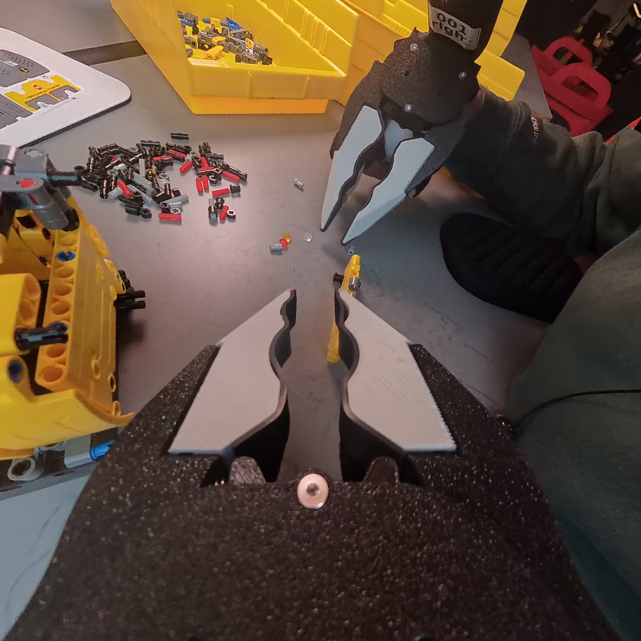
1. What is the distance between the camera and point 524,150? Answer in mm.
297 millimetres.
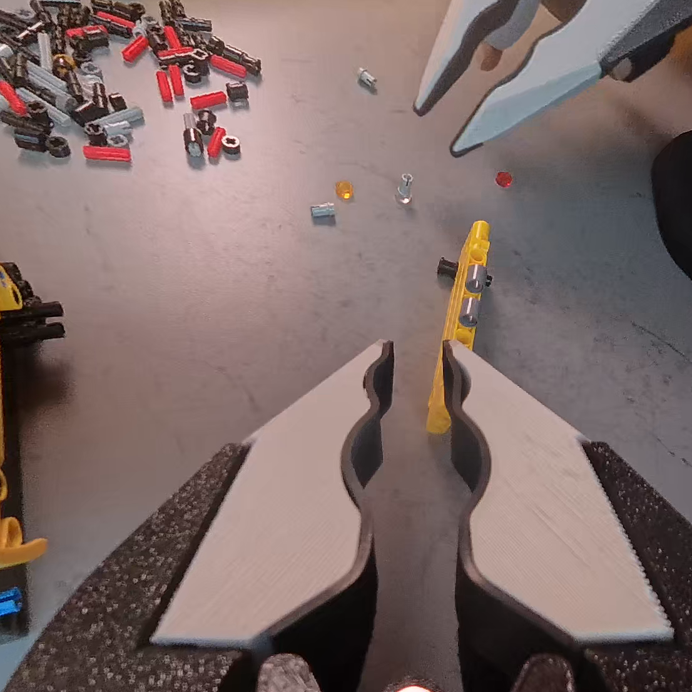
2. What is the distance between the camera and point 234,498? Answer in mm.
86 millimetres.
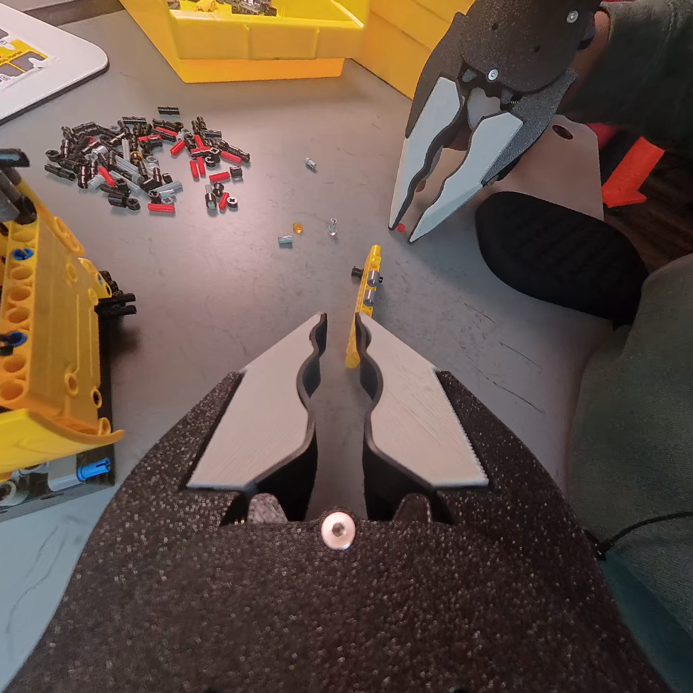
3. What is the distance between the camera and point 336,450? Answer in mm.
162 millimetres.
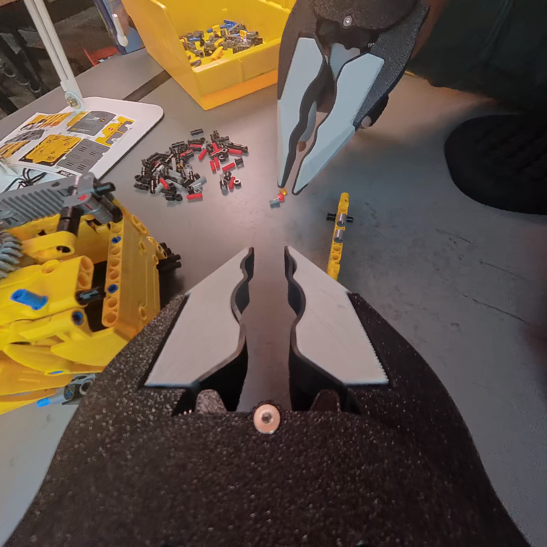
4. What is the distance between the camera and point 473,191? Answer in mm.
213 millimetres.
